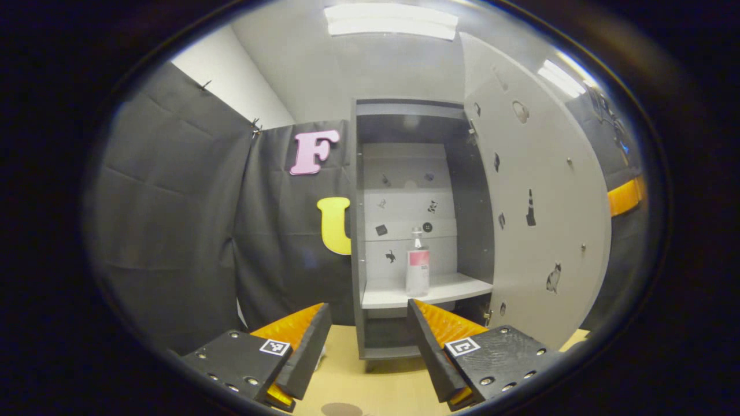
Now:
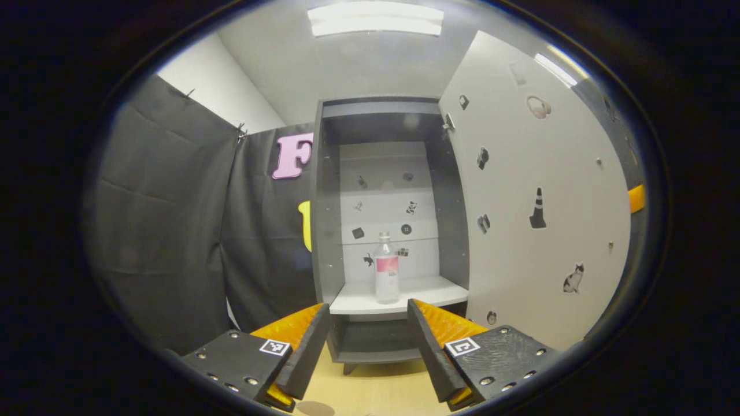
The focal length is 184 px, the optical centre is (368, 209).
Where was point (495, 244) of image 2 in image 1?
[519, 238]
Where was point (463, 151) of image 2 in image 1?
[485, 154]
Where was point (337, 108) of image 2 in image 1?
[369, 107]
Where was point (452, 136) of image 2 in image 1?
[477, 141]
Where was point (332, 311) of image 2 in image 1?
[363, 305]
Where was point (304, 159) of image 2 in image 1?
[323, 156]
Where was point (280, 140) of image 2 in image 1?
[297, 136]
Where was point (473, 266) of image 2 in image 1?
[496, 260]
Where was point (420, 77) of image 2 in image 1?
[432, 80]
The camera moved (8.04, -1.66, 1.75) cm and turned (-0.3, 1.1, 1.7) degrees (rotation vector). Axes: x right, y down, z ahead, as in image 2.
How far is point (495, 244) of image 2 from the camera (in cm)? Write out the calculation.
Match in image 1: (519, 238)
Lens distortion: too large to triangulate
Estimated depth ≈ 28.8 cm
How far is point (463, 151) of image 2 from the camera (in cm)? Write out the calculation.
Match in image 1: (485, 154)
Lens distortion: too large to triangulate
Estimated depth ≈ 39.9 cm
